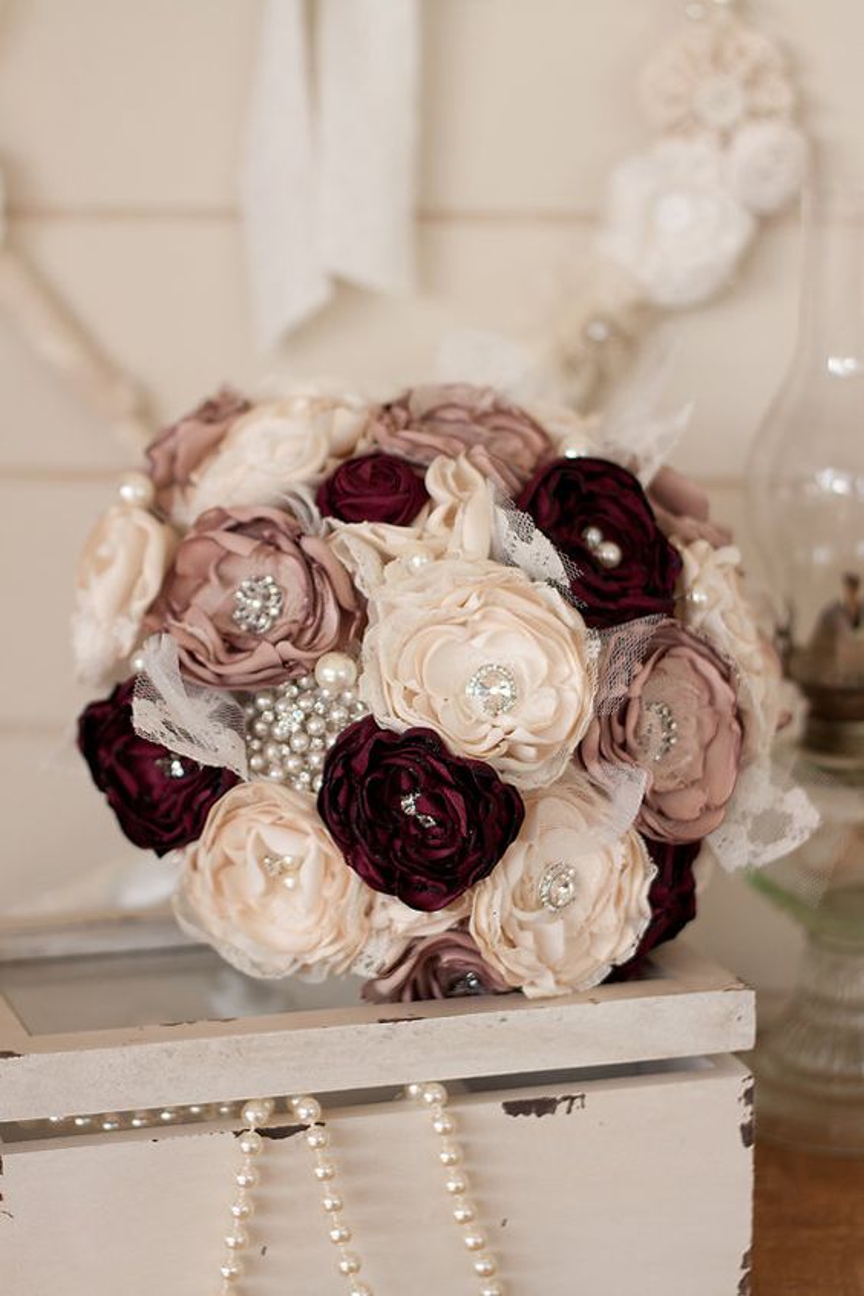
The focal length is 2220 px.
<question>Find the distance between the dusty pink fabric flower at (673,736) and the camera.
a: 75 cm
b: 517 cm
c: 142 cm
d: 272 cm</question>
<answer>a</answer>
<question>Given 29 cm, is the ivory fabric flower at (480,665) nearer the camera than that?
a: No
b: Yes</question>
<answer>a</answer>
<question>Does the pearl cluster brooch at (302,722) fall at a range of less than 170 cm from the camera?
a: Yes
b: No</question>
<answer>a</answer>
<question>Say the depth of the lace accent at (187,711).
a: 244 cm
b: 73 cm
c: 163 cm
d: 110 cm</question>
<answer>b</answer>
<question>depth of the spot at (824,437)
a: 306 cm
b: 166 cm
c: 91 cm
d: 49 cm</question>
<answer>c</answer>
